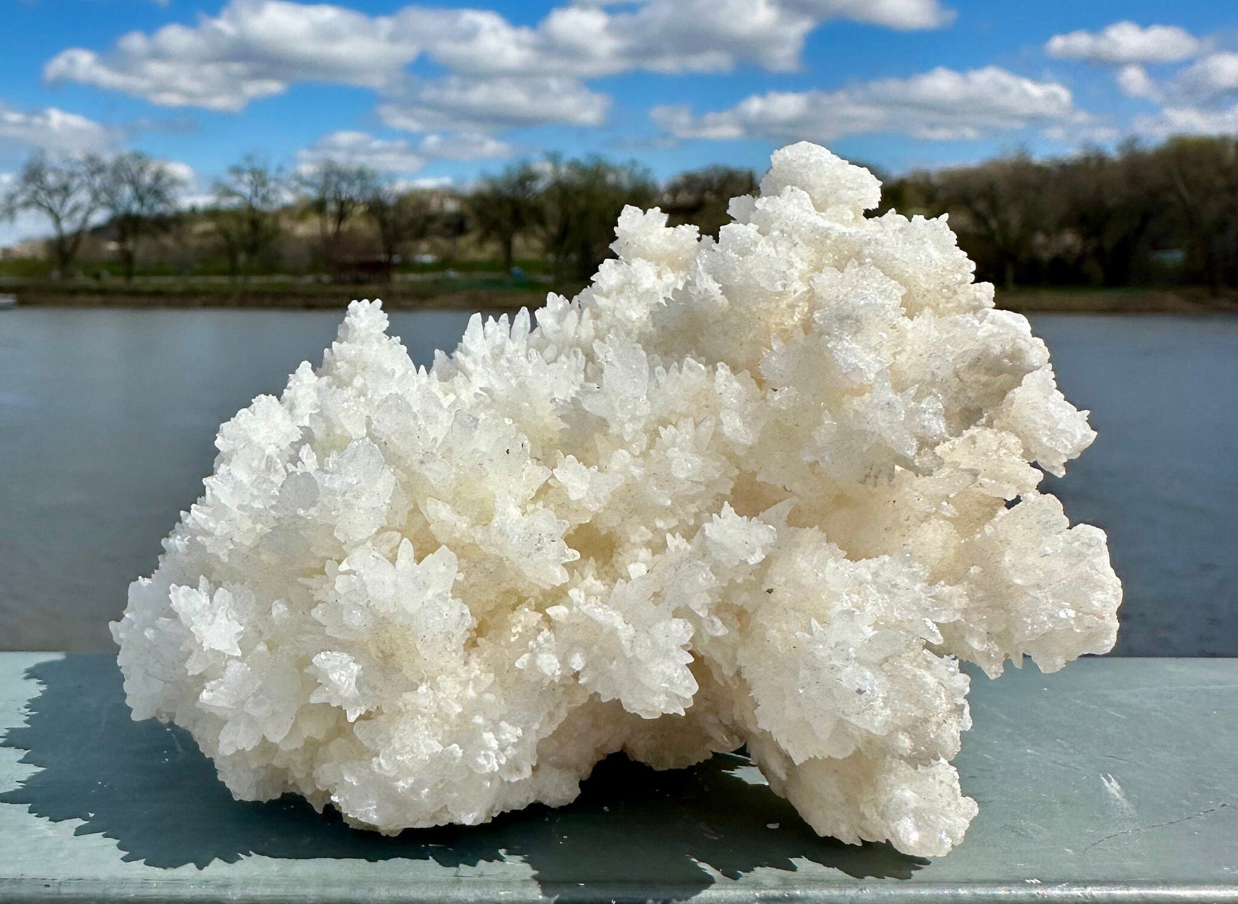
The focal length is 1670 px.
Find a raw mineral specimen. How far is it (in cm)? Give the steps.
Pixel: (640, 537)
Edge pixels: (120, 649), (1093, 434)
Span in pixels = √((1093 - 120)² + (649 - 434)²) = 996 px
True span ≈ 13.3 cm
Distance = focal length · true span / span in pixels = 1670 · 13.3 / 996 = 22.3 cm
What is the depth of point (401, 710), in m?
0.215
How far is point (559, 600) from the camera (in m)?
0.226
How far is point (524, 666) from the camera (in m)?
0.216
